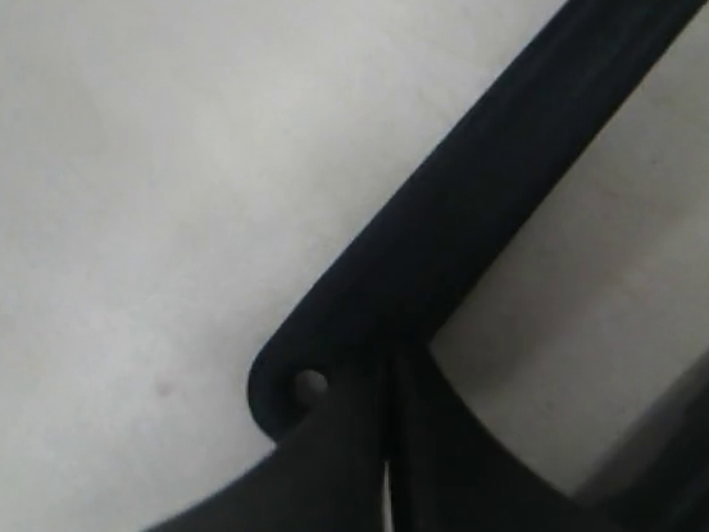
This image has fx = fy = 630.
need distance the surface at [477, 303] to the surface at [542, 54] 50 mm
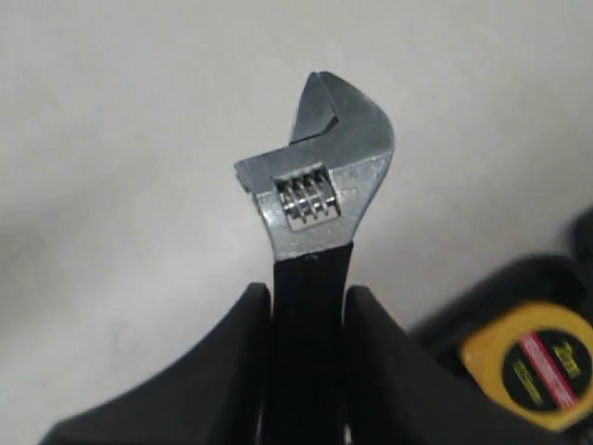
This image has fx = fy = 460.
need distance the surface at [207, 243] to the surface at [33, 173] 105 mm
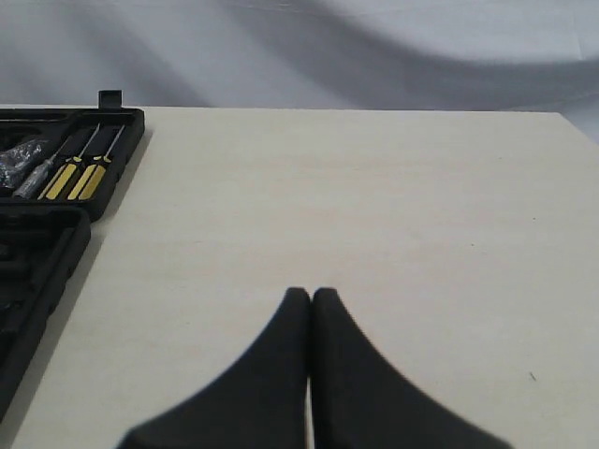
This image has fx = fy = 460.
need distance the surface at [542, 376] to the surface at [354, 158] 296 mm
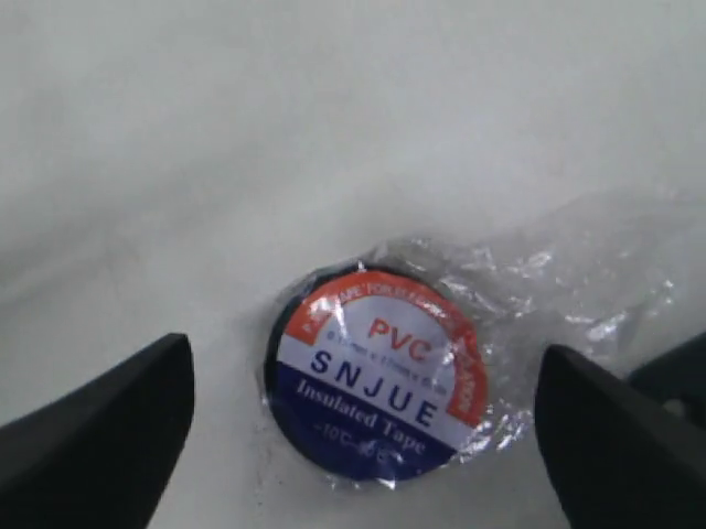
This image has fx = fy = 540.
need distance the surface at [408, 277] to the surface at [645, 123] 74 mm
